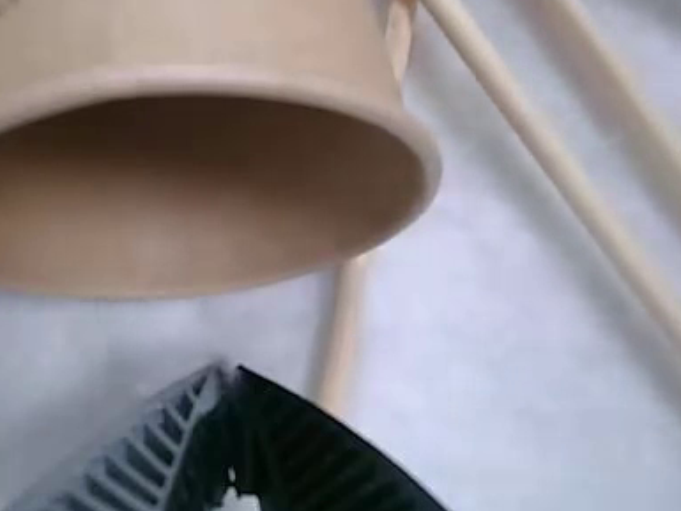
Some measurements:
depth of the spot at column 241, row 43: 77mm.
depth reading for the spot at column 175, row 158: 143mm.
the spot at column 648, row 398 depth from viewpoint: 137mm.
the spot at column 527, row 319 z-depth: 140mm.
